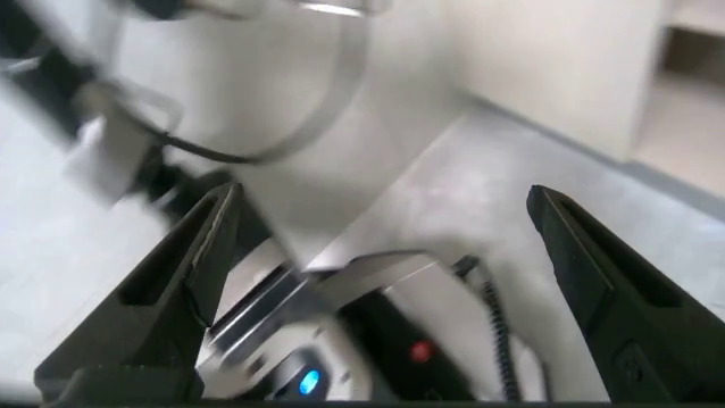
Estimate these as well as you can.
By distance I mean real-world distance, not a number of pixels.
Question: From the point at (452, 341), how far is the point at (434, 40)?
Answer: about 0.605 meters

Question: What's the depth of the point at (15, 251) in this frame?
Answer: about 0.564 meters

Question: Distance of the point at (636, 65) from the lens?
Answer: about 0.469 meters

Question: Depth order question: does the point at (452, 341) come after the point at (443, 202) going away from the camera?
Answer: no

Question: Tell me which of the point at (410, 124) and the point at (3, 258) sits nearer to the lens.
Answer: the point at (3, 258)

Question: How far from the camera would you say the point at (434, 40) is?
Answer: about 0.790 meters

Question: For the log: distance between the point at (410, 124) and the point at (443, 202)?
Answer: about 0.212 meters

